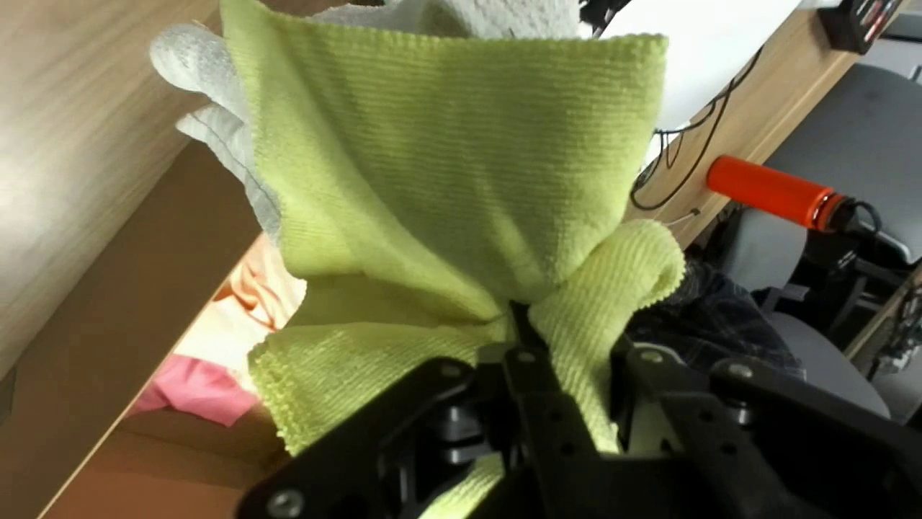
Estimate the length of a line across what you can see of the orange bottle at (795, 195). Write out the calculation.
Real span ≈ 8.0 cm
Edges: (787, 220), (801, 178)
Span in the image = sqrt((801 - 787)^2 + (220 - 178)^2) = 44 px
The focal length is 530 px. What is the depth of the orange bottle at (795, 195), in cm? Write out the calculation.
Distance = focal length * real span / span in the image = 530 * 8.0 / 44 = 96.4 cm
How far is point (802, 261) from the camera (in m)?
2.537
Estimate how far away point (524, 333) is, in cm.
14.5
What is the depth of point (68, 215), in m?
0.527
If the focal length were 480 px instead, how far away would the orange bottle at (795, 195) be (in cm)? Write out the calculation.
Distance = focal length * real span / span in the image = 480 * 8.0 / 44 = 87.3 cm
